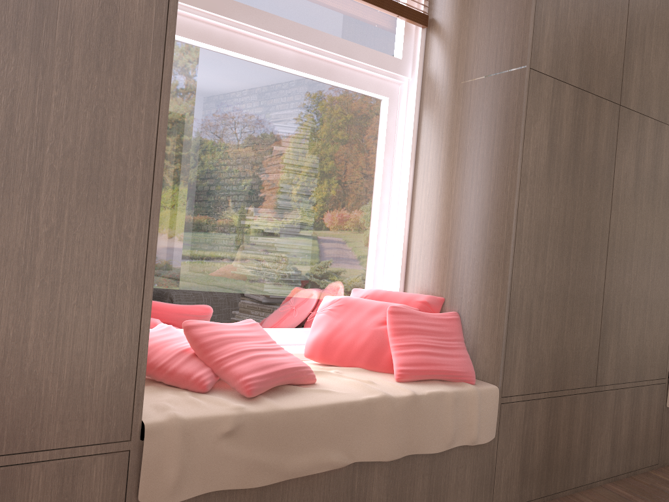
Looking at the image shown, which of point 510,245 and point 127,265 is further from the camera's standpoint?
point 510,245

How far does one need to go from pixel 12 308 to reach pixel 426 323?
1540mm

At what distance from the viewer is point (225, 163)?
235 centimetres

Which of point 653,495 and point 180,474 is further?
point 653,495

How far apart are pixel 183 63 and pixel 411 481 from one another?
5.79 ft

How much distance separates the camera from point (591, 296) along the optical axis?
264 centimetres

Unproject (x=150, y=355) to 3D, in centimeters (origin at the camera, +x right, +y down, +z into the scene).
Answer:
(-59, 33, 184)

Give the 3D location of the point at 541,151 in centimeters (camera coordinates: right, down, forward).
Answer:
(85, -41, 238)

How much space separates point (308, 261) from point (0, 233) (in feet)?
4.80

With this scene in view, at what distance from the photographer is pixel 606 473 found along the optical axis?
9.17 feet

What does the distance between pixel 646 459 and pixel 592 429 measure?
1.89ft

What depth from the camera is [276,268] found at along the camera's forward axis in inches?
99.0

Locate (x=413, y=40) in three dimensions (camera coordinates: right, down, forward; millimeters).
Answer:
(383, -1014, 2797)

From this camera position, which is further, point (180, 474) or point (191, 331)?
point (191, 331)

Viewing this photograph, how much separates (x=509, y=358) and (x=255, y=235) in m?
1.15

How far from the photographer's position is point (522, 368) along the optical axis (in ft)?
7.80

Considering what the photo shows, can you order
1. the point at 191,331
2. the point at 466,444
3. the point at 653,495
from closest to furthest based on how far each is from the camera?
the point at 191,331 → the point at 466,444 → the point at 653,495

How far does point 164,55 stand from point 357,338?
1.33 meters

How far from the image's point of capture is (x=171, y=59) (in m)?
1.48

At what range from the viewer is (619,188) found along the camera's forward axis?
2.73m

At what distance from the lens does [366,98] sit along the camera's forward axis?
9.02 feet

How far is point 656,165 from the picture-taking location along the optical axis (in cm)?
292

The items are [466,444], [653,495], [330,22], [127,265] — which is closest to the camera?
[127,265]
